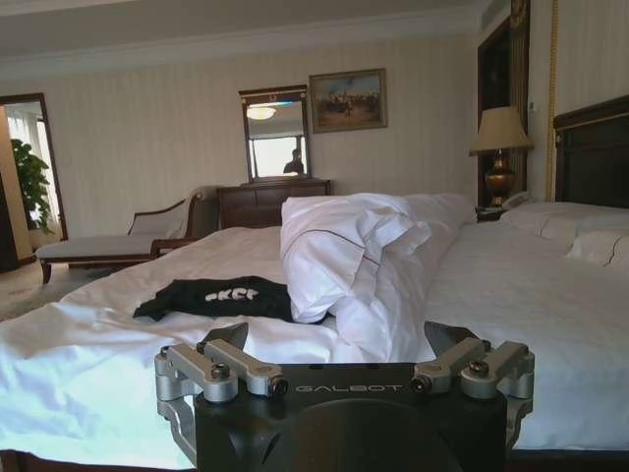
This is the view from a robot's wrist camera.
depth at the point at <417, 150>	4.06 m.
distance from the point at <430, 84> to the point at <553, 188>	2.01 m.
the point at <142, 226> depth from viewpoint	4.38 m.
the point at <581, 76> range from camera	2.12 m.
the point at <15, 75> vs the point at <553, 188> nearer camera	The point at <553, 188>.
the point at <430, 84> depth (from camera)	3.93 m.
